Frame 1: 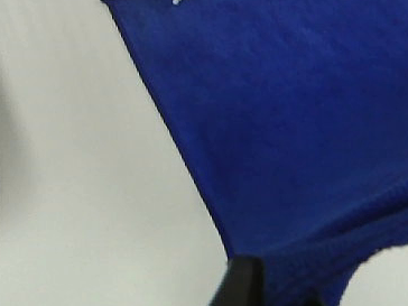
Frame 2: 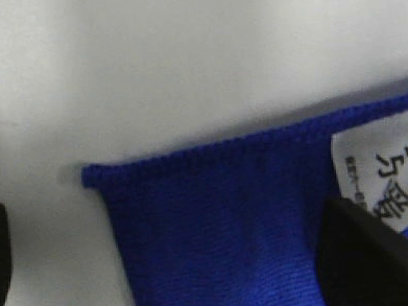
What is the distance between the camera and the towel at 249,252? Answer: 125 millimetres
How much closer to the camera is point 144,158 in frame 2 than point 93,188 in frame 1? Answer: 338 millimetres
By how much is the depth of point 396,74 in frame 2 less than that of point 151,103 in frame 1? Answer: 348 millimetres
